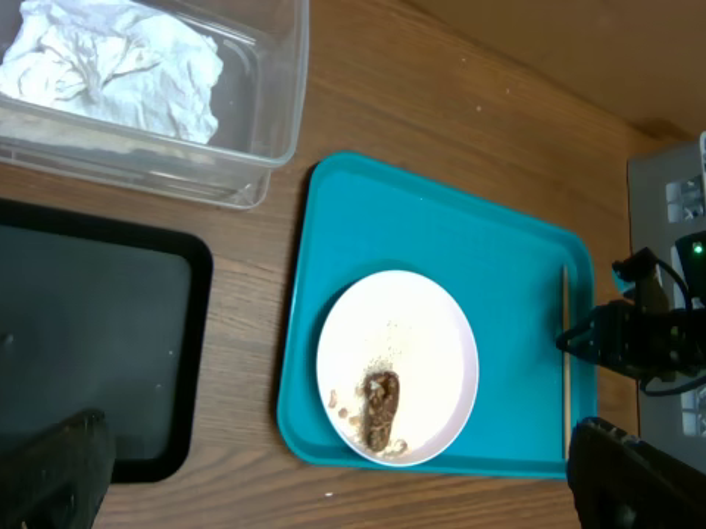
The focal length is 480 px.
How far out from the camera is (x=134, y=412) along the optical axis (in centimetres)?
36.6

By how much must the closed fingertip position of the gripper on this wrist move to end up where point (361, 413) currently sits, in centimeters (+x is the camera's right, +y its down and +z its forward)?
(1.0, 10.5, 34.8)

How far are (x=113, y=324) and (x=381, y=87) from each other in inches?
14.85

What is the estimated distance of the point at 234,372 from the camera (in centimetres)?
40.9

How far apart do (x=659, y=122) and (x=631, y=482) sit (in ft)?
2.823

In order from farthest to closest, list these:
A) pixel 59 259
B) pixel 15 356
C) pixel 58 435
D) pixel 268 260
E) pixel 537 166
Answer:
pixel 537 166 > pixel 268 260 > pixel 59 259 > pixel 15 356 > pixel 58 435

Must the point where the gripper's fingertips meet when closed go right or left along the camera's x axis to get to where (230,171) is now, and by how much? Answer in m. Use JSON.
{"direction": "left", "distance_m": 0.095}

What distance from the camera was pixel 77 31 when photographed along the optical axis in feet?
1.180

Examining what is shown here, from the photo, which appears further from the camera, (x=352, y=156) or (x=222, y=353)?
(x=352, y=156)

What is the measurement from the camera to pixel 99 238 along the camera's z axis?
0.376 metres

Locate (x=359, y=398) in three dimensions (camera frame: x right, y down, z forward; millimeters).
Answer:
(6, 126, 447)

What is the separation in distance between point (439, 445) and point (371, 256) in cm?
19.9

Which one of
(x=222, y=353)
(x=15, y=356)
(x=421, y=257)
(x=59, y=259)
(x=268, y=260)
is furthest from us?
(x=421, y=257)

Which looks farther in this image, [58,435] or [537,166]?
[537,166]

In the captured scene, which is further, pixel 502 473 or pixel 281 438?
pixel 502 473

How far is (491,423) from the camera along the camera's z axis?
52.6cm

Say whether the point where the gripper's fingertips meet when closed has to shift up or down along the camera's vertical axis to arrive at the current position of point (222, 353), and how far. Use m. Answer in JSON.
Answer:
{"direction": "down", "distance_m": 0.042}

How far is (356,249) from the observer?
488 millimetres

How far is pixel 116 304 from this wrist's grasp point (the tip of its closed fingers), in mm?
335

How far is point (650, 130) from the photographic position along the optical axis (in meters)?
0.785

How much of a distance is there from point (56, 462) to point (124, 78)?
1.209 ft

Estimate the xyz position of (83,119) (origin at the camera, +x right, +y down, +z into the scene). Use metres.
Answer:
(-0.179, -0.096, 0.311)

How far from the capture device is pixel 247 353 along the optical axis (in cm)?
41.8

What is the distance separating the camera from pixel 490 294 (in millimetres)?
562

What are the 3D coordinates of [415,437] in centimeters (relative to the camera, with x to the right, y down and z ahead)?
(6.1, 16.9, 46.7)

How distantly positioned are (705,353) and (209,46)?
52.7 centimetres

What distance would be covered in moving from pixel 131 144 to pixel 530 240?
0.471 metres
